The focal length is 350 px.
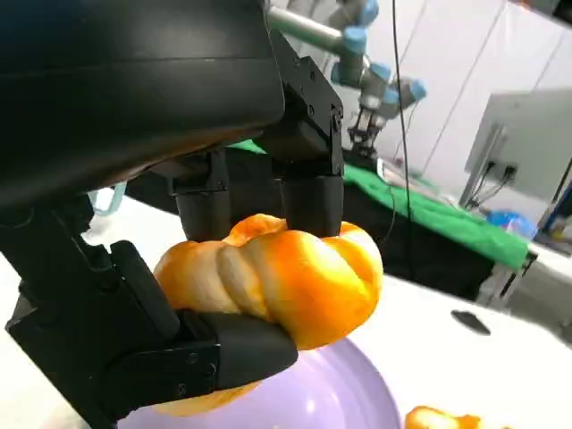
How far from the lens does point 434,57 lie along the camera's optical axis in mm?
1867

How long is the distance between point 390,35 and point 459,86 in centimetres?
48.0

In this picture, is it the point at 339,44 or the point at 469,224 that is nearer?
the point at 469,224

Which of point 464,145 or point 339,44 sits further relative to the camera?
point 464,145

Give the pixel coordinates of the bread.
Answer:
(278, 276)

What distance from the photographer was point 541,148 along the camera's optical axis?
1.12 m

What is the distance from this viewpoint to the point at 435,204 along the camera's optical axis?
884 mm

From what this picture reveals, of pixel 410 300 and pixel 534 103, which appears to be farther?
pixel 534 103

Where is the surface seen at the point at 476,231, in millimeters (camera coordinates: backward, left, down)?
(-782, -416, 36)

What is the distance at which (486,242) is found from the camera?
0.77 m

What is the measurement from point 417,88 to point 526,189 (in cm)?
50.8

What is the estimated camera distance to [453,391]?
325 millimetres

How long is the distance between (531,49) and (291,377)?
89.44 inches

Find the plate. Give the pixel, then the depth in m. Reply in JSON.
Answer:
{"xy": [322, 393], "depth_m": 0.261}

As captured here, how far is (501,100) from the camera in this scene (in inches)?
52.84

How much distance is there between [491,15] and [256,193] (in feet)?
5.97

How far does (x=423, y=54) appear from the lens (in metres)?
1.86

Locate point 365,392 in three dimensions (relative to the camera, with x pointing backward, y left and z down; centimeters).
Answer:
(-26.5, -5.6, 13.4)

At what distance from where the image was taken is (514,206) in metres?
1.88
